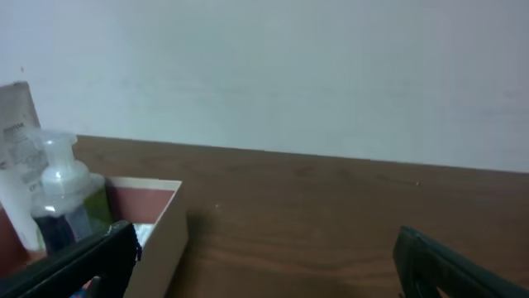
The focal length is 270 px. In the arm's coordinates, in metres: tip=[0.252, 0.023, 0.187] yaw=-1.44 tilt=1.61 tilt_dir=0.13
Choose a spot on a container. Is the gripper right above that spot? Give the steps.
Container: pixel (165, 236)
Spot straight below the gripper: below the image
Gap right in the image ≈ -0.105 m
Gap up in the image ≈ 0.154 m
Image right, in the arm's axes = (cos(yaw), sin(yaw)) = (cos(-1.44), sin(-1.44)) = (0.130, -0.991)
Image up, in the arm's axes = (-sin(yaw), cos(yaw)) = (0.991, 0.130)
Move = gap right × image right + gap up × image up = -0.105 × (0.130, -0.991) + 0.154 × (0.991, 0.130) = (0.139, 0.124) m
New position = tip + move = (0.252, 0.023) + (0.139, 0.124) = (0.391, 0.147) m
Length of the move = √(0.139² + 0.124²) = 0.186 m
Lined up (within 0.02 m)? 0.186 ≥ 0.02, so no
